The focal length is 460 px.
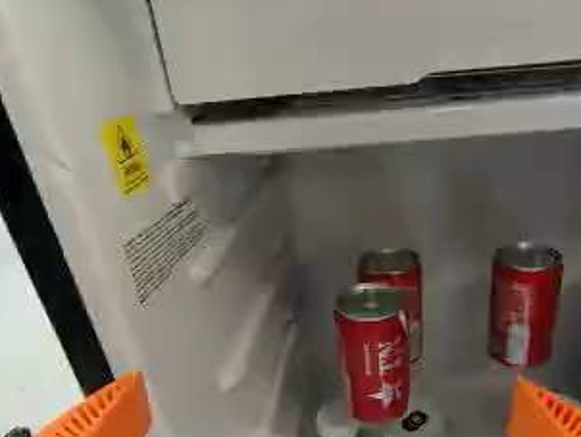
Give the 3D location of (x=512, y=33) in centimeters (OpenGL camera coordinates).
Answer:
(10.3, 8.4, -21.5)

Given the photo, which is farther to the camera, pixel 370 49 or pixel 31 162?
pixel 370 49

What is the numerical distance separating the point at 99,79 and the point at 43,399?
110.0 centimetres

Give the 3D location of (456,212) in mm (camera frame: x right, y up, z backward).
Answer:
(195, 5, -523)

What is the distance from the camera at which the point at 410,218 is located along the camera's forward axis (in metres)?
0.54

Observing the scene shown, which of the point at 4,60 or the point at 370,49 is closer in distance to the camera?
the point at 4,60

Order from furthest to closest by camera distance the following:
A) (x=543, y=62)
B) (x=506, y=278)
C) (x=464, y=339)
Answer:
(x=464, y=339) > (x=506, y=278) > (x=543, y=62)

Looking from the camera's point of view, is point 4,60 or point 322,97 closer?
point 4,60

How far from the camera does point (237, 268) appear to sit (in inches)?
14.18

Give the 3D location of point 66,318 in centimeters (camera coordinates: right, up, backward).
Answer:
(-10.0, -4.6, -21.2)

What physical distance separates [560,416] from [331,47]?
0.610 ft

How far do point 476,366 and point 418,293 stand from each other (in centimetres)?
25.9

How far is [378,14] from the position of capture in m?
0.22

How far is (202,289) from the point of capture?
0.972 feet

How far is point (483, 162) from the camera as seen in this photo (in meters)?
0.50

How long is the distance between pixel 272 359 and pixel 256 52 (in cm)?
28.5

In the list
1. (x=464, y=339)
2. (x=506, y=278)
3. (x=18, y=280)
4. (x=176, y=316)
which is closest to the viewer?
(x=176, y=316)

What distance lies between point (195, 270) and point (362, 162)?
29.6 centimetres

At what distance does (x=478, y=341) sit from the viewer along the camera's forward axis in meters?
0.56

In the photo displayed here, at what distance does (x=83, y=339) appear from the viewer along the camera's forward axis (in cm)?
21.6

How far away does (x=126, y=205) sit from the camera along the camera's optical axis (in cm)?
22.2

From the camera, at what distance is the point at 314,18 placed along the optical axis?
22.6cm

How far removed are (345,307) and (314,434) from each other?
0.645ft
